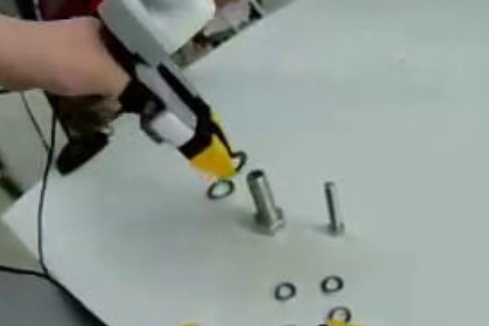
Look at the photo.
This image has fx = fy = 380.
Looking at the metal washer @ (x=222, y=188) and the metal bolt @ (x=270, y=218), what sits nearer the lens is the metal bolt.
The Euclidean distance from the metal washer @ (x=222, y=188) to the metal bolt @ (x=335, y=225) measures 161 mm.
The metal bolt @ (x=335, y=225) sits 345 mm from the camera.
